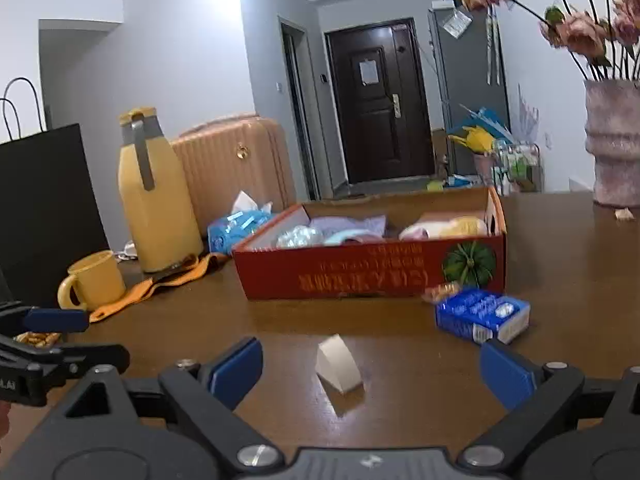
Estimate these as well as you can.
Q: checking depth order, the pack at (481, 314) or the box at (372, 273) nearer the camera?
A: pack
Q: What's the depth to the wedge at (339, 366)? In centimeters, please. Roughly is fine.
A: 28
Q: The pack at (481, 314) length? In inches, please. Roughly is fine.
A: 3
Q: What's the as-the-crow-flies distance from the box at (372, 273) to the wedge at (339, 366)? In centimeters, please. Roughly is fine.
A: 17
